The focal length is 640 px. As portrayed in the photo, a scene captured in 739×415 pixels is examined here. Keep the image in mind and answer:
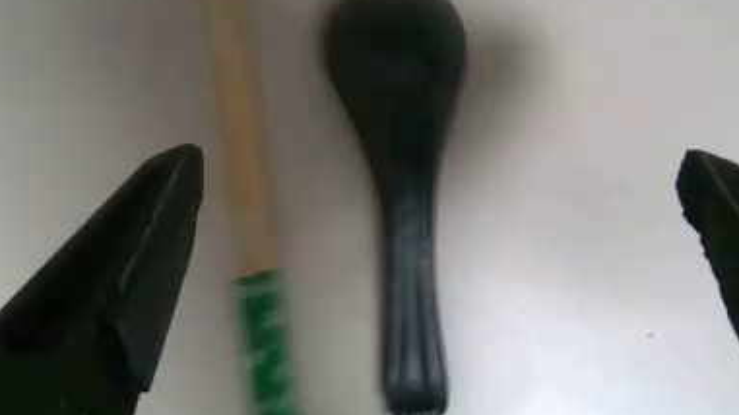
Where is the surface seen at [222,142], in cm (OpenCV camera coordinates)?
(-5.1, -2.3, 22.4)

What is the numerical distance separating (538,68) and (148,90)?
13.7cm

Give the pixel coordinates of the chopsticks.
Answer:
[241, 125]

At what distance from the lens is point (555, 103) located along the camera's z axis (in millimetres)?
219

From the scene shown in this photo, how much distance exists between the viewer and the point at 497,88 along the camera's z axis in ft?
0.72

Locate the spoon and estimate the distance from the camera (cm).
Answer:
(402,183), 21.9 cm

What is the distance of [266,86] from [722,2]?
0.535 ft

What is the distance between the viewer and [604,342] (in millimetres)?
220

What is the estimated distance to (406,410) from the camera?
0.732 ft

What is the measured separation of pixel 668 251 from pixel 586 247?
0.03 metres

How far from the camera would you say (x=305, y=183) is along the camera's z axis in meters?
0.23

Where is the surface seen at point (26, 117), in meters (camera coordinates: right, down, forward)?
(-0.118, -0.031, 0.223)

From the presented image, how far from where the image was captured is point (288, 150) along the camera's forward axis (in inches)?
8.96

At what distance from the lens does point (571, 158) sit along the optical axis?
21.9 cm

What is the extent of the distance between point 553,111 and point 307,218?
3.75 inches

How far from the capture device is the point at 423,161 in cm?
21.8
